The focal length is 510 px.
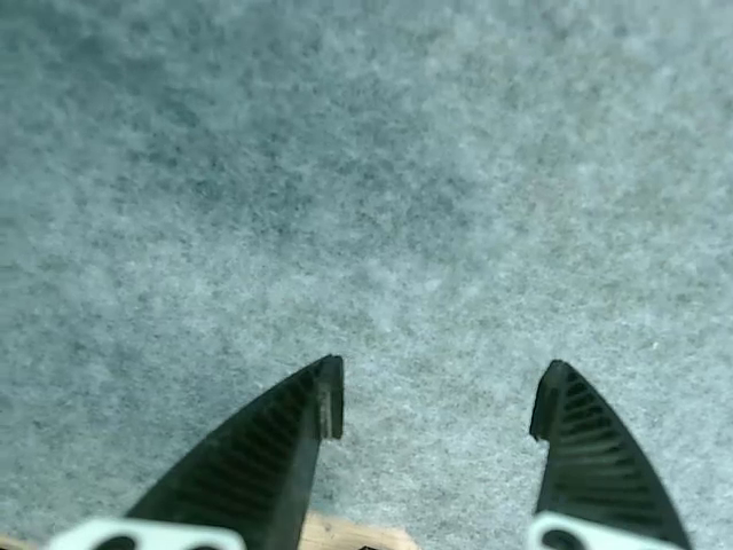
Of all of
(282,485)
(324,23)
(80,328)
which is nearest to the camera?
(282,485)

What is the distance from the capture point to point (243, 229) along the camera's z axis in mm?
144

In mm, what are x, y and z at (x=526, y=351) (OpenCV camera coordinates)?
(45, 23, 157)

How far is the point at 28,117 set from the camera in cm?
13.3

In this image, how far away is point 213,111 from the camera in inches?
5.25

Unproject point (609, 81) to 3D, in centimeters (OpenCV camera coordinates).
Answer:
(5.8, -4.9, 13.0)

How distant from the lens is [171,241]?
145mm

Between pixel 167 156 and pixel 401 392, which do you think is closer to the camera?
pixel 167 156

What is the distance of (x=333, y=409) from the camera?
0.379 ft

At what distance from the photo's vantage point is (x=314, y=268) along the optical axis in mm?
147

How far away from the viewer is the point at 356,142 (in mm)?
136

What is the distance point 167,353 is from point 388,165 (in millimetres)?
87

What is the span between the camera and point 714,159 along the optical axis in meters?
0.137

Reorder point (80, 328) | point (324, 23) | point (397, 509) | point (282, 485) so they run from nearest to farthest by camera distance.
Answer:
point (282, 485), point (324, 23), point (80, 328), point (397, 509)

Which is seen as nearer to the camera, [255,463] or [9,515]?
[255,463]

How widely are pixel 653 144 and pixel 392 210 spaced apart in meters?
0.070

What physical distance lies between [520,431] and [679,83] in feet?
0.358

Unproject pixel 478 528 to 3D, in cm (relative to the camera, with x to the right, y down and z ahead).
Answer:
(3.4, 8.7, 17.9)

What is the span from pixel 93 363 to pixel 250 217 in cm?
6.8

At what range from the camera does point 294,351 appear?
156mm

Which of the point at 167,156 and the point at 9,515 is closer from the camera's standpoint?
the point at 167,156

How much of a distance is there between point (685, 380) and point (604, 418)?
0.246 ft

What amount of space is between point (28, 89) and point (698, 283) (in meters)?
0.189
